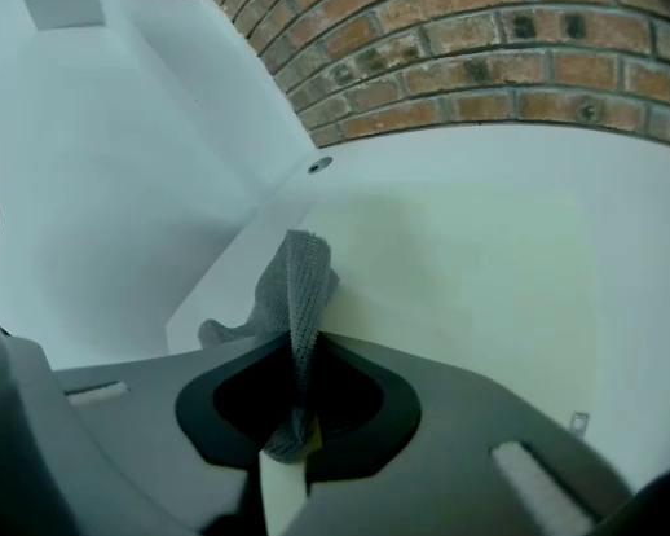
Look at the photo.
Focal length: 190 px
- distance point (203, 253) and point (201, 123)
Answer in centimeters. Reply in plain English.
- My estimate is 29.4 cm.
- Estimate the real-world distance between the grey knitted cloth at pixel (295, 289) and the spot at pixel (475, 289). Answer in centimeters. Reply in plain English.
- Around 14.9 cm, point to point.
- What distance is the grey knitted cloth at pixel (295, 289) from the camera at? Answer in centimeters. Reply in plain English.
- It's 9.7 cm away.
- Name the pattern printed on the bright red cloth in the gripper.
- The cloth is grey, not red.
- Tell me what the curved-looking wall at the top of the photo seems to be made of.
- It seems to be made of bricks with mortar between them.
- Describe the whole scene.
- A grey gripper with a dark opening in the middle holds a piece of textured fabric. Beyond it are smooth white surfaces and a pale yellowish-green area, with a patterned wall across the top. The view looks bowed, as if taken through a wide-angle lens.
